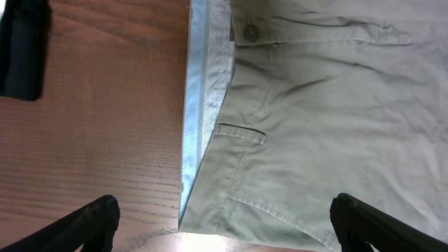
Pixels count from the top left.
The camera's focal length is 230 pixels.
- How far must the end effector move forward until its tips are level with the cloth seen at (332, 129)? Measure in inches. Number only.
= 5.3
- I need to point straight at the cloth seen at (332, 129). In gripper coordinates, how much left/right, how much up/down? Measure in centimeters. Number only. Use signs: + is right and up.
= [+10.8, -3.1]
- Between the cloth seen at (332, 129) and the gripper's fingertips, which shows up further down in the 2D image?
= the gripper's fingertips
